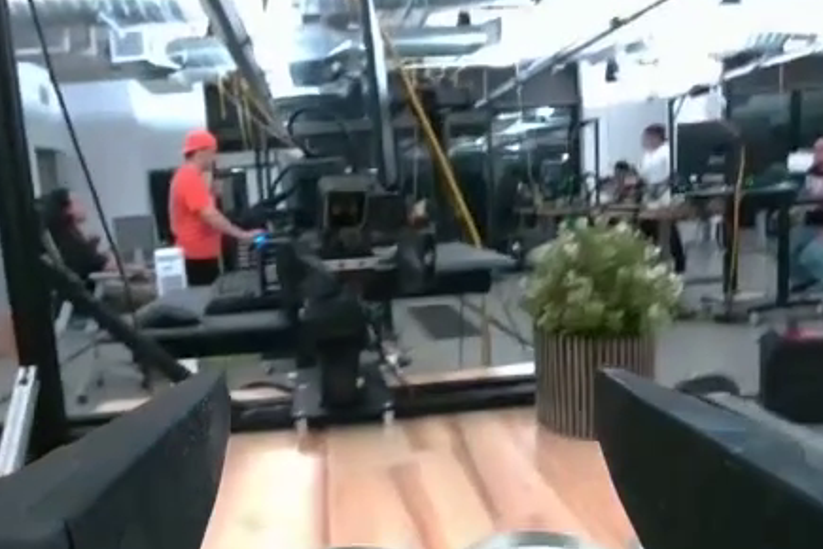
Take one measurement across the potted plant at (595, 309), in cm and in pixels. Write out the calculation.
Real size: about 24.0 cm
Edge pixels: (555, 430), (624, 223)
Size in the image = sqrt((624 - 555)^2 + (430 - 223)^2) = 218 px
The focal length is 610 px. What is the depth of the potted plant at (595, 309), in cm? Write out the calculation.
Depth = focal length * real size / size in the image = 610 * 24.0 / 218 = 67.2 cm
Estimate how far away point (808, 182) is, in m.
4.34
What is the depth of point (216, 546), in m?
0.51
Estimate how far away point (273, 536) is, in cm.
51.8
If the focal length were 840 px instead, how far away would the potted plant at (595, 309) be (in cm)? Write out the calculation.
Depth = focal length * real size / size in the image = 840 * 24.0 / 218 = 92.5 cm
